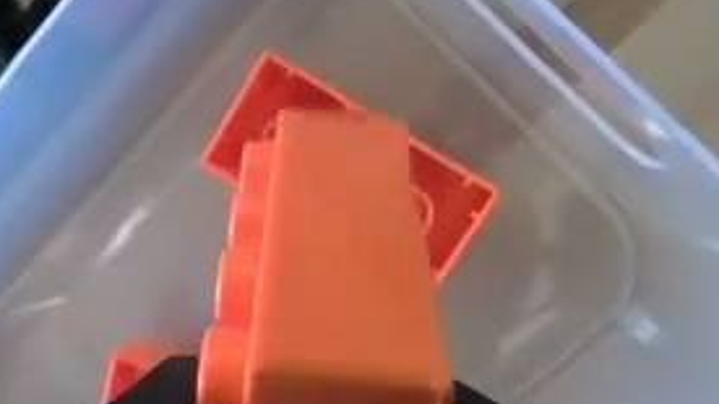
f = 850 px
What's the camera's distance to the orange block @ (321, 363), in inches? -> 3.2 in
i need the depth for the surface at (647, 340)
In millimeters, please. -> 220 mm
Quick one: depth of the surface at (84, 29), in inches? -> 7.2 in
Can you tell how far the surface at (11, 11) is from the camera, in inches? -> 8.4 in
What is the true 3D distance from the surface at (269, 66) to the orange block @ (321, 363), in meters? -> 0.132 m
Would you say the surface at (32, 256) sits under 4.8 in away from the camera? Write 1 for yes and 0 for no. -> 0
